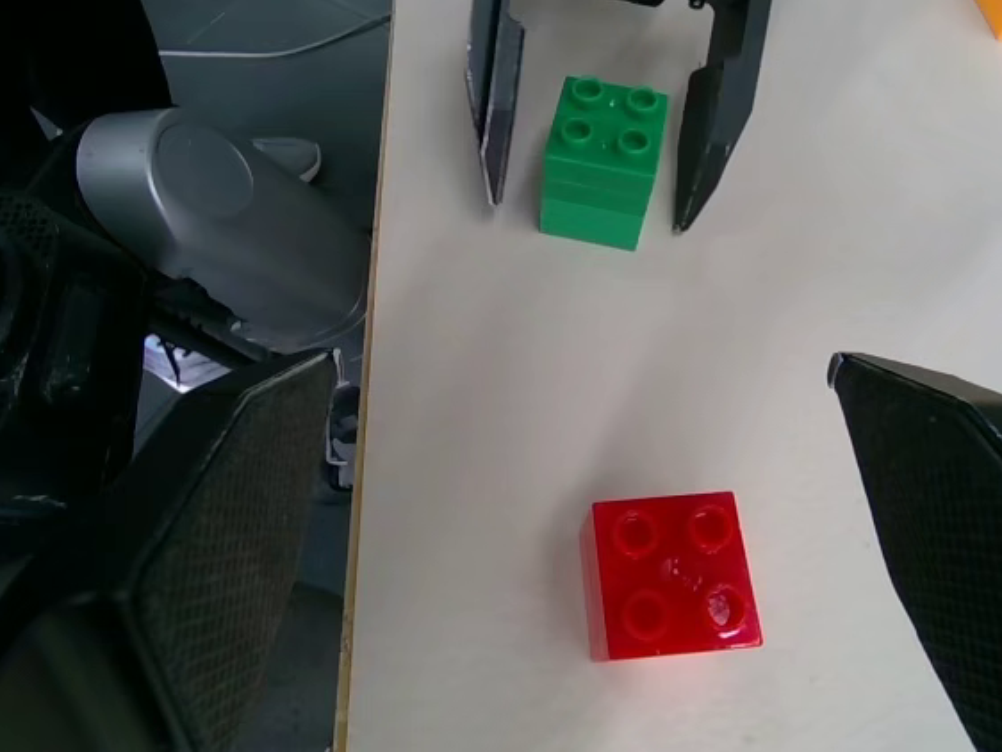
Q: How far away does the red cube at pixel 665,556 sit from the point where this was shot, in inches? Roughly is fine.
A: 6 in
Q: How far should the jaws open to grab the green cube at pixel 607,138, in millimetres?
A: 31 mm
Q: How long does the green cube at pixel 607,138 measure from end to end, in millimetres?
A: 45 mm
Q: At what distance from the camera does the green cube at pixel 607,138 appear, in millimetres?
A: 193 mm
